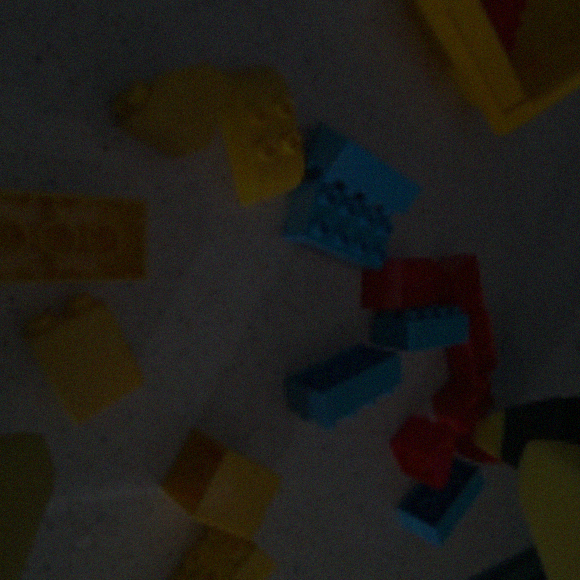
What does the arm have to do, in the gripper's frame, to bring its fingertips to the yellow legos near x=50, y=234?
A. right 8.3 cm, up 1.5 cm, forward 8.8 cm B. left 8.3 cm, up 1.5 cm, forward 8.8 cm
B.

